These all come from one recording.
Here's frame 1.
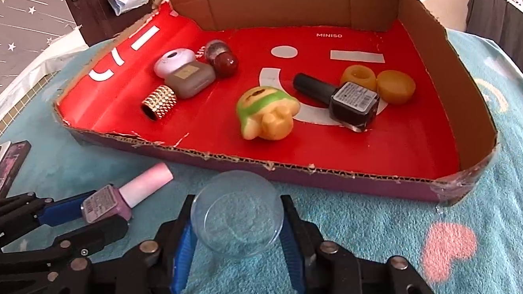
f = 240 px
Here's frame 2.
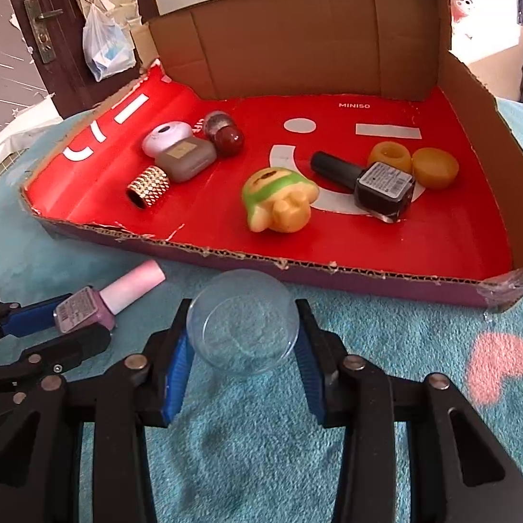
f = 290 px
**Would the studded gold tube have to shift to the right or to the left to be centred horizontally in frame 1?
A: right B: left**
A

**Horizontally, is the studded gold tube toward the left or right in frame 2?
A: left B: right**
A

